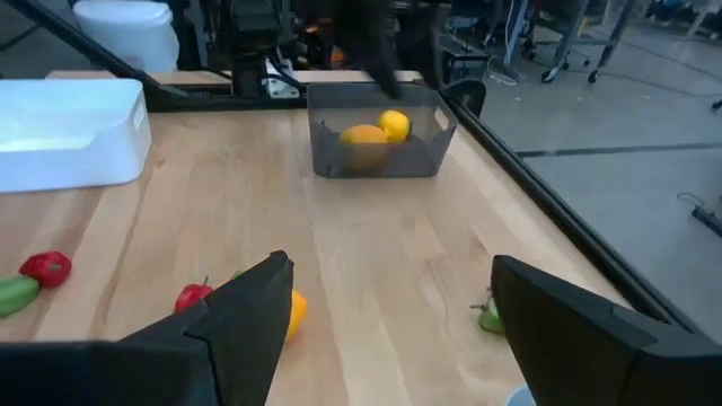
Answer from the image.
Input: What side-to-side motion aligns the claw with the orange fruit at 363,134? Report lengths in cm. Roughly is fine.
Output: 1 cm left.
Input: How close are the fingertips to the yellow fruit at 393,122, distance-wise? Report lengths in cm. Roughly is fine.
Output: 44 cm.
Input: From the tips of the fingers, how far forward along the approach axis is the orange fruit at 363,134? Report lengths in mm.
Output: 390 mm.
